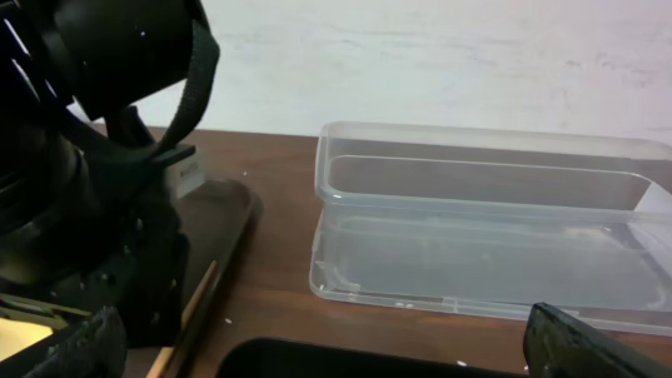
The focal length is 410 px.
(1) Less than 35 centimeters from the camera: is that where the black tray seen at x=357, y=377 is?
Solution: Yes
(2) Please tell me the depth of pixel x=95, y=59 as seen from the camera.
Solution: The depth is 14.0 centimeters.
